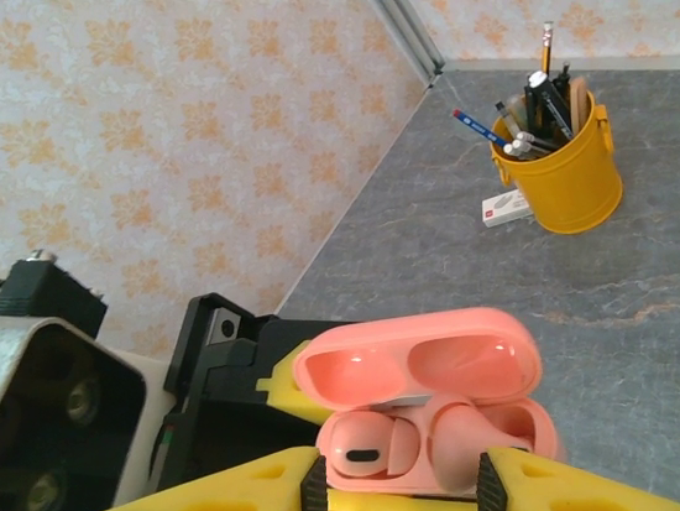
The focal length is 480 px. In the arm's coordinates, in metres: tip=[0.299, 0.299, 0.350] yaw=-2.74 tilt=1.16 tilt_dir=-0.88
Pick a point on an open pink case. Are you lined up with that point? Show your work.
Open pink case: at (420, 364)
Spot straight below the gripper: (447, 486)
Error right in the image ≈ 0.001 m
Error up in the image ≈ 0.025 m
Image right, in the arm's axes = (cos(yaw), sin(yaw)) = (cos(-2.74), sin(-2.74)) = (-0.920, -0.391)
Image up, in the arm's axes = (-sin(yaw), cos(yaw)) = (0.391, -0.920)
Move = error right * image right + error up * image up = 0.001 * (-0.920, -0.391) + 0.025 * (0.391, -0.920) = (0.009, -0.023) m
Target = tip + move = (0.299, 0.299) + (0.009, -0.023) = (0.308, 0.276) m
Length of the move = sqrt(0.009^2 + (-0.023)^2) = 0.025 m
Lined up (within 0.02 m)? 0.025 >= 0.02, so no
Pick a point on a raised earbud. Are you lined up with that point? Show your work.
Raised earbud: at (359, 444)
Spot straight below the gripper: (447, 486)
Error right in the image ≈ -0.017 m
Error up in the image ≈ 0.009 m
Image right, in the arm's axes = (cos(yaw), sin(yaw)) = (cos(-2.74), sin(-2.74)) = (-0.920, -0.391)
Image up, in the arm's axes = (-sin(yaw), cos(yaw)) = (0.391, -0.920)
Move = error right * image right + error up * image up = -0.017 * (-0.920, -0.391) + 0.009 * (0.391, -0.920) = (0.019, -0.002) m
Target = tip + move = (0.299, 0.299) + (0.019, -0.002) = (0.318, 0.297) m
Length of the move = sqrt(0.019^2 + (-0.002)^2) = 0.019 m
Lined up (within 0.02 m)? 0.019 < 0.02, so yes
